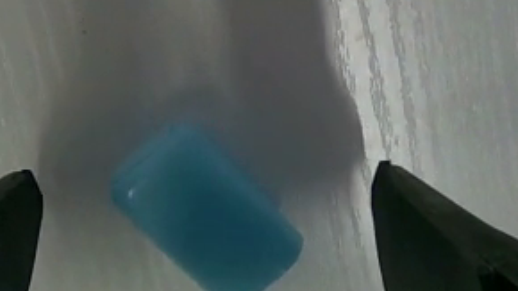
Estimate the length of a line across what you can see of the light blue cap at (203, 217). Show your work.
Physical span: about 2.5 cm
Edges: (167, 256), (248, 171)
Span in pixels = sqrt((248 - 167)^2 + (256 - 171)^2) = 117 px
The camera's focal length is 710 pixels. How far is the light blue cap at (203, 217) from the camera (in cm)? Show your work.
Distance from the camera = focal length * physical span / span in pixels = 710 * 2.5 / 117 = 15.2 cm
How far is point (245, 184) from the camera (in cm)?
15.1
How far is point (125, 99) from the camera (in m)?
0.15
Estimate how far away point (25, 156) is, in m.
0.16
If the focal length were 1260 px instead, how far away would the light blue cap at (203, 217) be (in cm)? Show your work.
Distance from the camera = focal length * physical span / span in pixels = 1260 * 2.5 / 117 = 26.9 cm
